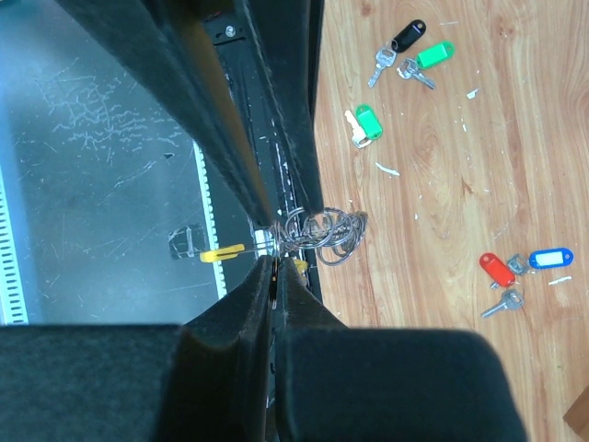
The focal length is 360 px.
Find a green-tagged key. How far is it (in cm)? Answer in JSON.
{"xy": [440, 52], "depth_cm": 44.4}
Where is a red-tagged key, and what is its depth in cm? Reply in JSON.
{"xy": [491, 264], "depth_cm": 44.4}
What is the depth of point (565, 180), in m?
0.429
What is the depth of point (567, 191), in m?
0.429
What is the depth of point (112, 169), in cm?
53.4
